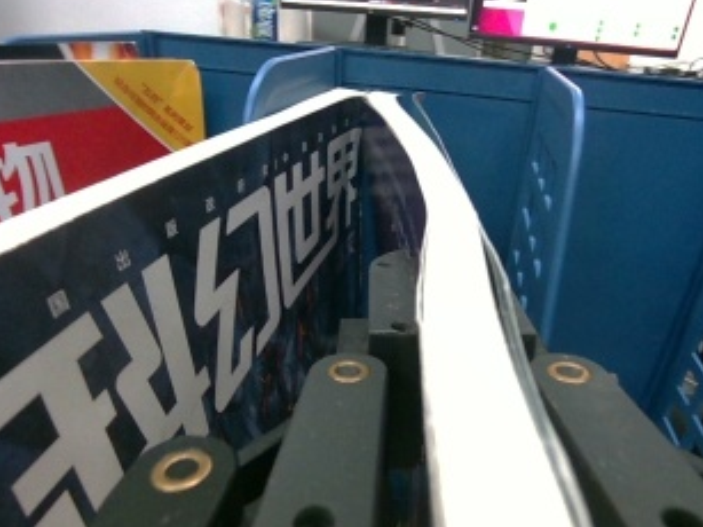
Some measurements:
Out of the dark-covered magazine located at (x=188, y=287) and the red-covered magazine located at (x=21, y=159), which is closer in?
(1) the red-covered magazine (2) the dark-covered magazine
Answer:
2
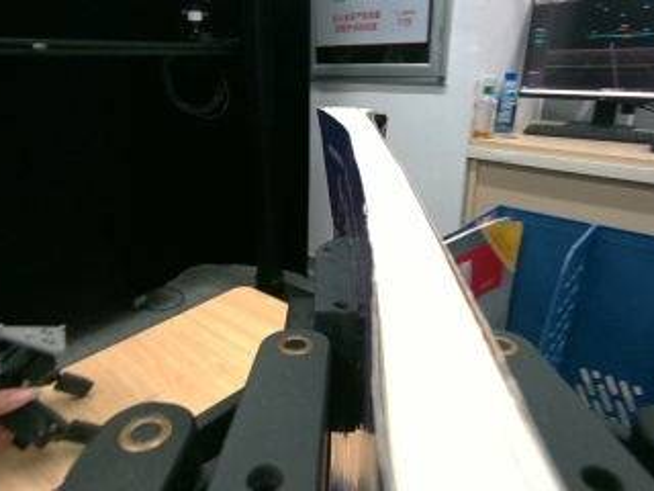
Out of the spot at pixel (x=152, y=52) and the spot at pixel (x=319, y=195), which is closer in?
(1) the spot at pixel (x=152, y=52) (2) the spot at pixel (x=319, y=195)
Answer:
1
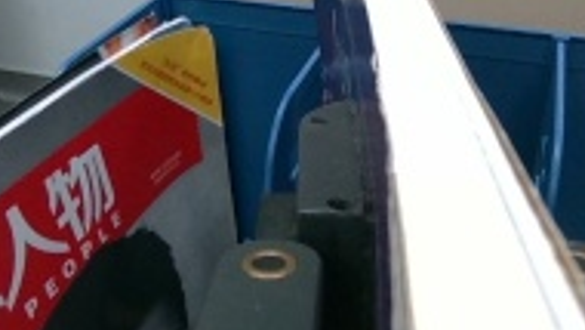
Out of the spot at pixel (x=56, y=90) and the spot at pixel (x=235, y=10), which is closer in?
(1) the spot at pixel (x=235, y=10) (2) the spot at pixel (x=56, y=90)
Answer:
2
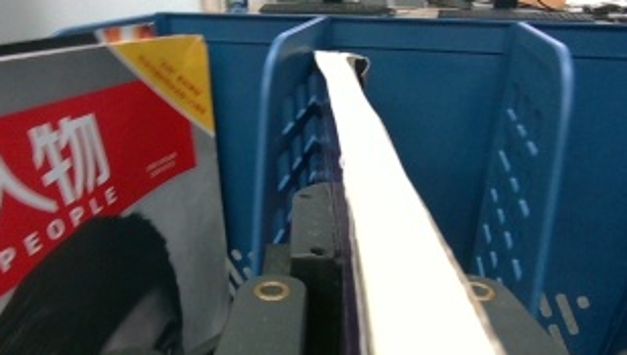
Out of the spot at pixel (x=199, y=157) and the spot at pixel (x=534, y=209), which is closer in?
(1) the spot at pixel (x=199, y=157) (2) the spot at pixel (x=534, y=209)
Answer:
2
